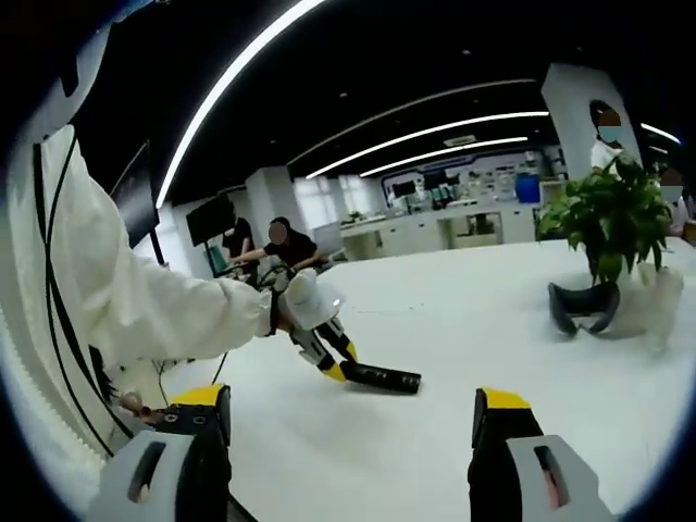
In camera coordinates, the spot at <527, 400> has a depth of 21.9 centimetres.
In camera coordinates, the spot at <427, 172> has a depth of 422.8 centimetres.
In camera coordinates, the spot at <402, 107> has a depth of 239.2 centimetres.
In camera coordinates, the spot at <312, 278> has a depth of 28.8 centimetres.
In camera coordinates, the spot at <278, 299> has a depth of 32.6 centimetres.
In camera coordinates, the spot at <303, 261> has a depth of 222.4 centimetres.
